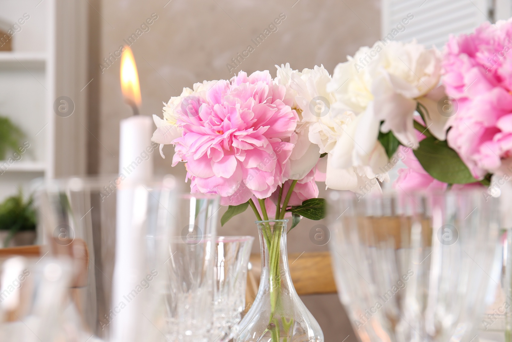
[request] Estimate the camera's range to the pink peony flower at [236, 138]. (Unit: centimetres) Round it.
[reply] 65 centimetres from the camera.
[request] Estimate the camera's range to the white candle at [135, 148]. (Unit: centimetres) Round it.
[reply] 46 centimetres from the camera.
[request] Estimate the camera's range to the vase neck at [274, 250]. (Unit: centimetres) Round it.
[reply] 66 centimetres from the camera.
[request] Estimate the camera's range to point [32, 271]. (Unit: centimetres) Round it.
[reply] 43 centimetres from the camera.
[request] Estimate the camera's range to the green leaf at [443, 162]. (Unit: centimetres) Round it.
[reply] 55 centimetres from the camera.
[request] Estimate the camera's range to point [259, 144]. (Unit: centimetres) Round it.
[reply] 63 centimetres from the camera.
